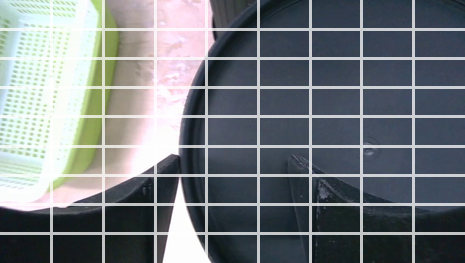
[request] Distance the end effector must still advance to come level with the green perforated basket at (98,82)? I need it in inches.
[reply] 8.7 inches
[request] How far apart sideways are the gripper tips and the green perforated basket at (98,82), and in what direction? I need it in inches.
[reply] left: 8.7 inches
